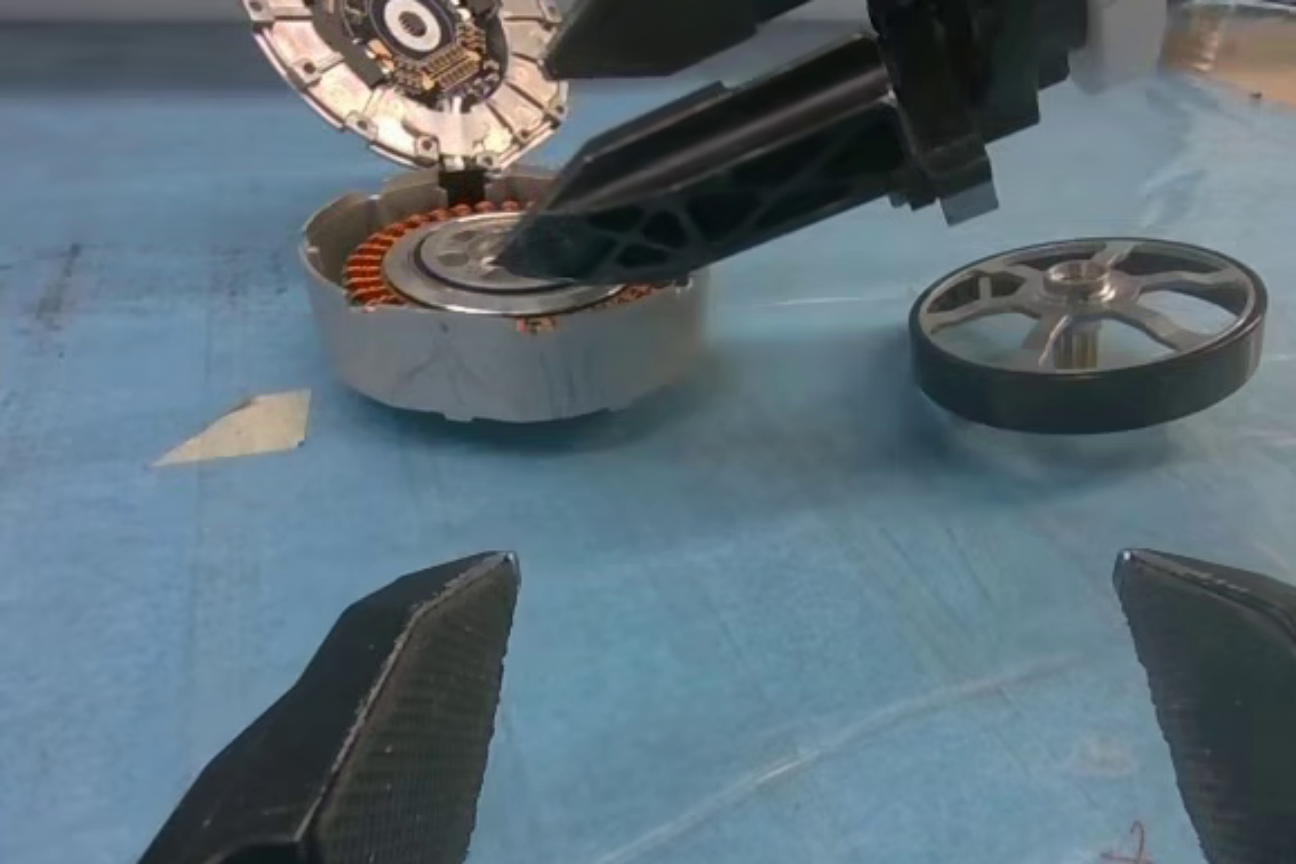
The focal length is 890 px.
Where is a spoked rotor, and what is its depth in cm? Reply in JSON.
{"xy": [1091, 379], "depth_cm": 19.0}
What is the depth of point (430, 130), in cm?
22.7
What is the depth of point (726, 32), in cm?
19.6
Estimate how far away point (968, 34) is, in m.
0.140
